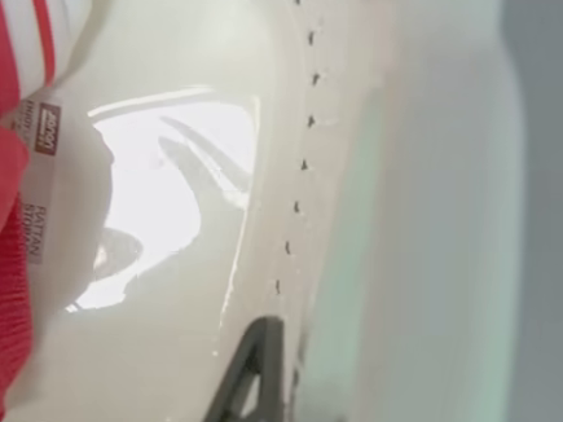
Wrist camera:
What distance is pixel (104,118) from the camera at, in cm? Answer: 23.9 cm
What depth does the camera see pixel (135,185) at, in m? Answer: 0.241 m
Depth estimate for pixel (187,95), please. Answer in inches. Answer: 9.5 in
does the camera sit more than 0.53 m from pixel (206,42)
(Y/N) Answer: N
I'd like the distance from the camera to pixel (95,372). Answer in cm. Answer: 24.1 cm
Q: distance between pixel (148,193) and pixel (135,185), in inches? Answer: 0.2 in
